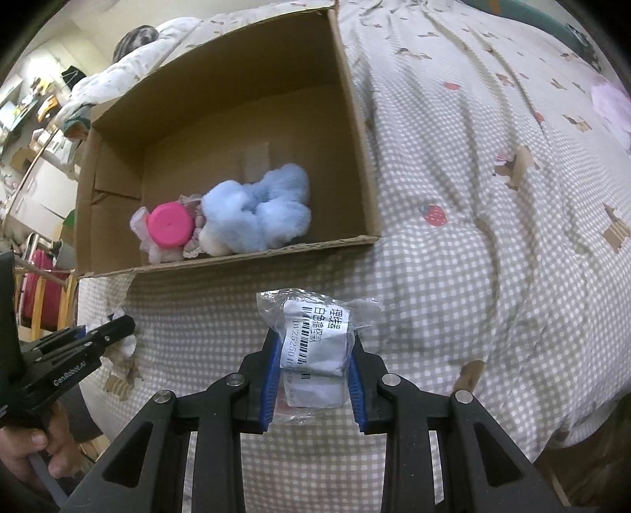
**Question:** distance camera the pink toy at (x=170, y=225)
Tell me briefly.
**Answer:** Around 19.8 centimetres.

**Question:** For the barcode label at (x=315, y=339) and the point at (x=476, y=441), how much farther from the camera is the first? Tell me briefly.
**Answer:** Around 5.7 centimetres, I think.

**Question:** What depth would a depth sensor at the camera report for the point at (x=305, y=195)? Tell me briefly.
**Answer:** It's 18.6 centimetres away.

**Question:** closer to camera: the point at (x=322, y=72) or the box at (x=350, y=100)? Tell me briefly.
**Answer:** The box at (x=350, y=100).

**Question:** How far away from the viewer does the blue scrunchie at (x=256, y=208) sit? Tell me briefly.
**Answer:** Depth: 16.3 centimetres.

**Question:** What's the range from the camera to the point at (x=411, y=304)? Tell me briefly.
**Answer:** Approximately 14.6 centimetres.

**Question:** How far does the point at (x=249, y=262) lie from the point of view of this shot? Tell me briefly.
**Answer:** About 18.8 centimetres from the camera.

